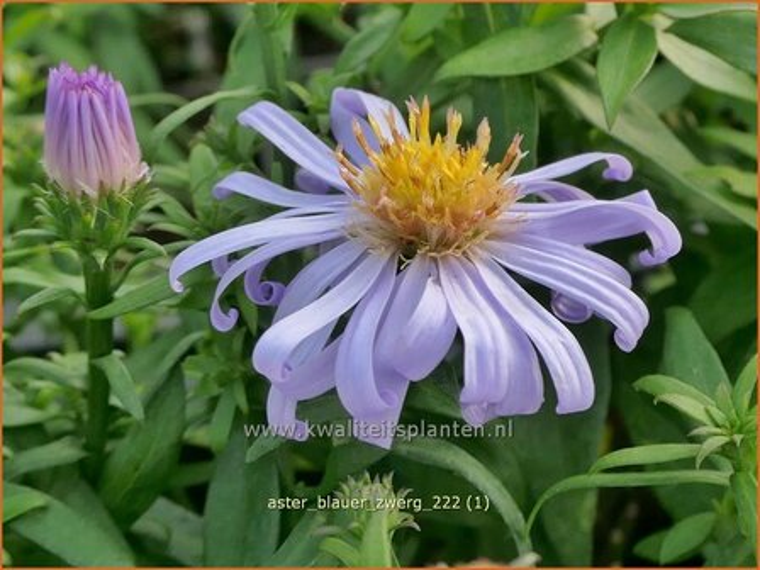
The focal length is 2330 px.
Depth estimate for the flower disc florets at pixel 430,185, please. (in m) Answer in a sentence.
The flower disc florets at pixel 430,185 appears at a camera distance of 0.172 metres.
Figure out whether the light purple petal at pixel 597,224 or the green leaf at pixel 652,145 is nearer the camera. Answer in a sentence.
Of the green leaf at pixel 652,145 and the light purple petal at pixel 597,224, nearest the camera position is the light purple petal.
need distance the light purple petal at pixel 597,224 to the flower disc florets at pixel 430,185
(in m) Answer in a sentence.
The light purple petal at pixel 597,224 and the flower disc florets at pixel 430,185 are 0.013 metres apart.
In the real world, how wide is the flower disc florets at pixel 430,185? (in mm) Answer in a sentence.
The estimated width of the flower disc florets at pixel 430,185 is 12 millimetres.
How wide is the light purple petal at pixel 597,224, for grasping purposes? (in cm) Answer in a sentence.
The real-world width of the light purple petal at pixel 597,224 is close to 0.3 centimetres.
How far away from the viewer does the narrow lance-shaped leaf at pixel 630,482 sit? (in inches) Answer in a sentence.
Along the camera's viewing axis, the narrow lance-shaped leaf at pixel 630,482 is 6.6 inches out.
